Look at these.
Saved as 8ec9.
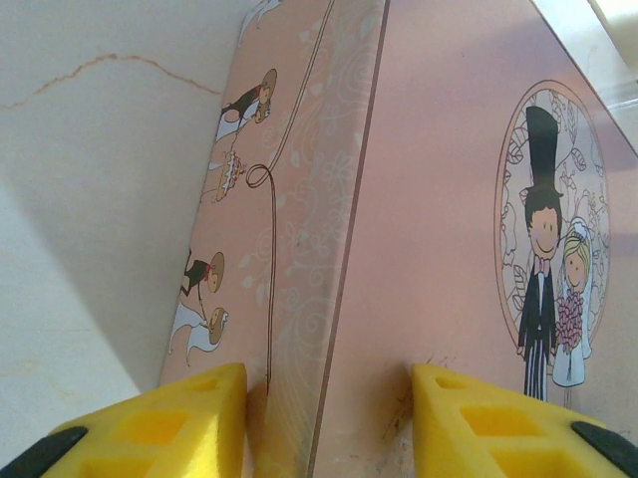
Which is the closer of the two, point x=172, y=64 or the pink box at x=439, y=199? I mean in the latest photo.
pink box at x=439, y=199
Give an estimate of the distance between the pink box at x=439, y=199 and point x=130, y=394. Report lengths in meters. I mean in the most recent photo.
0.118
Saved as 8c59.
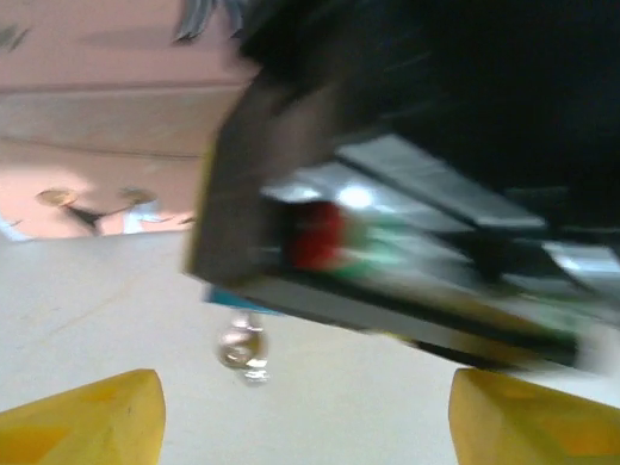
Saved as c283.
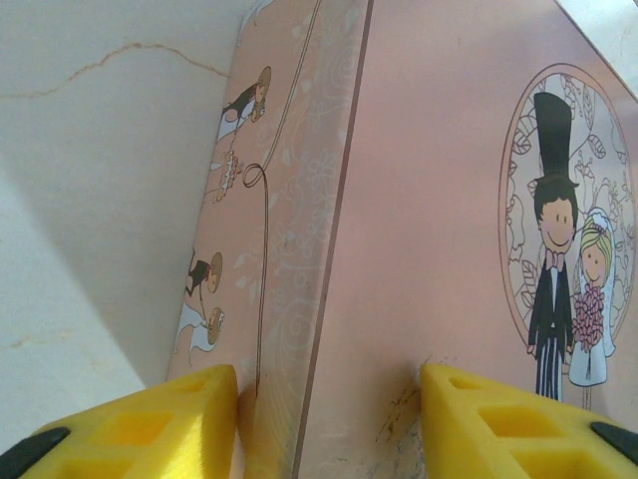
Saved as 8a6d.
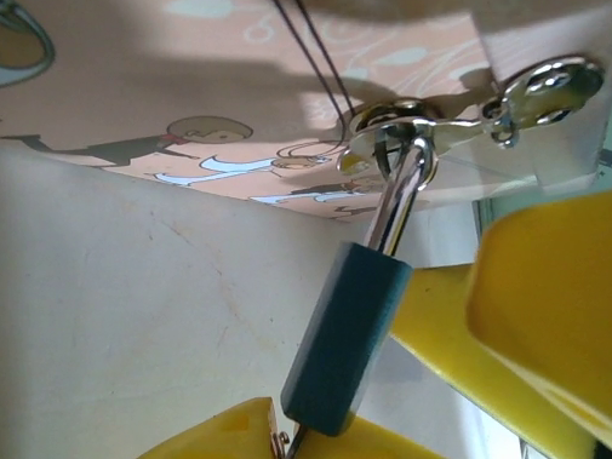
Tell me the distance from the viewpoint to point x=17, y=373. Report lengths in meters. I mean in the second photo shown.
0.167
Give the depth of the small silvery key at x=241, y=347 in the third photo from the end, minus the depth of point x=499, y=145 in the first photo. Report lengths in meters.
0.054
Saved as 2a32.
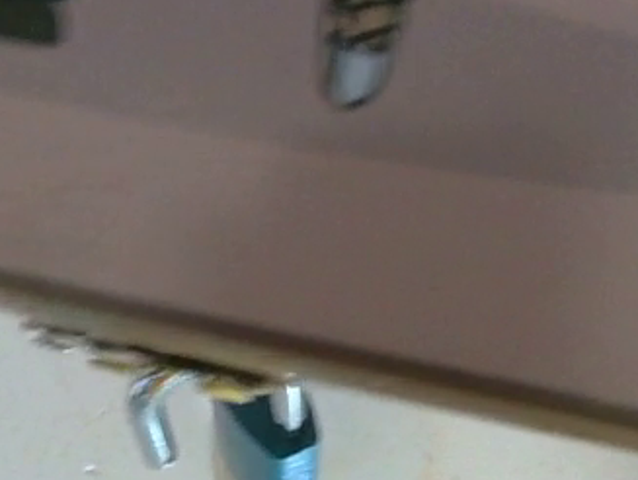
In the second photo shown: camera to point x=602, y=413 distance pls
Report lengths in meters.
0.072
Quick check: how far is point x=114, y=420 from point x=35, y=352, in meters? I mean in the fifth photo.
0.019
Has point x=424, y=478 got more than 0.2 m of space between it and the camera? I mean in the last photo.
no
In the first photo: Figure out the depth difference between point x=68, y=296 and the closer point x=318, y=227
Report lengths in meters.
0.034
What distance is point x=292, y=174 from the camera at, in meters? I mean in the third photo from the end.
0.094
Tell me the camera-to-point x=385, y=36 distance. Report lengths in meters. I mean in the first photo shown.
0.093
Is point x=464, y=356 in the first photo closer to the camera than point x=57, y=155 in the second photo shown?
yes
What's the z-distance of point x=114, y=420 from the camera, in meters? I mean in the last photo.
0.139
